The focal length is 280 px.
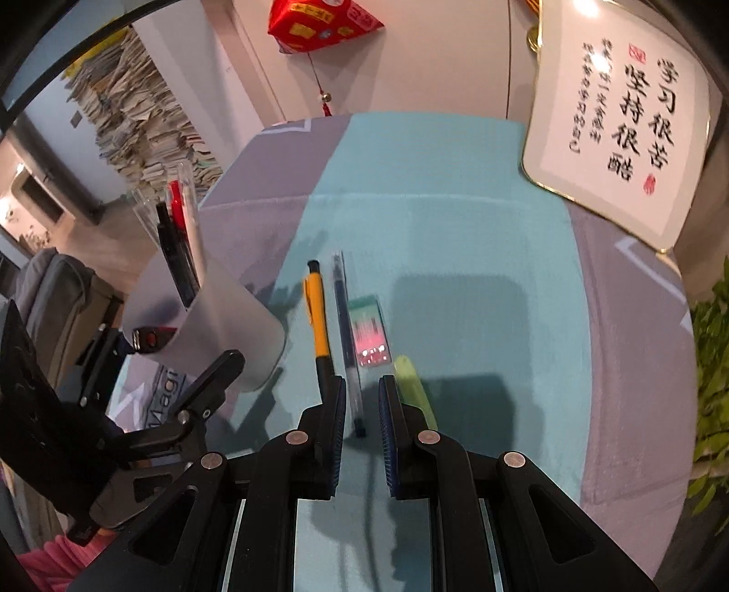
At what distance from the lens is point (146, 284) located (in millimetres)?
143

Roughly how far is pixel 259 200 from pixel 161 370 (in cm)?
20.8

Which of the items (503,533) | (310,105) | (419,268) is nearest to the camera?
(503,533)

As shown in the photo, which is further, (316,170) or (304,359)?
(316,170)

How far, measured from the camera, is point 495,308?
7.05 inches

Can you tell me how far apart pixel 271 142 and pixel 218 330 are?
337 millimetres

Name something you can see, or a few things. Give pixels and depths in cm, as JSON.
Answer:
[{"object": "pink eraser", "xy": [369, 333], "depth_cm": 18.0}, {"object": "orange-and-black pen", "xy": [317, 319], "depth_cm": 19.6}, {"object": "blue pen", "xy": [346, 337], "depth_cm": 19.1}]

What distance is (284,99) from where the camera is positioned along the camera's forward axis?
0.510 metres

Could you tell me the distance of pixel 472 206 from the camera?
219 millimetres

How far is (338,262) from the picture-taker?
0.221 m

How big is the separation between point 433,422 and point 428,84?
0.578 metres

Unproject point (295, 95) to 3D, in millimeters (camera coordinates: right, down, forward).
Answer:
(-154, -499, 497)

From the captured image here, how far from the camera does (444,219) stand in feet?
0.717

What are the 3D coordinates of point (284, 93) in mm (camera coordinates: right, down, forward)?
(-184, -510, 495)

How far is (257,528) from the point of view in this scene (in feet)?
0.144

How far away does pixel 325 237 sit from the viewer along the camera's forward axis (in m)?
0.235

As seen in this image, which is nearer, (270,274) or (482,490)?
(482,490)

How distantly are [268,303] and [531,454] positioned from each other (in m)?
0.221
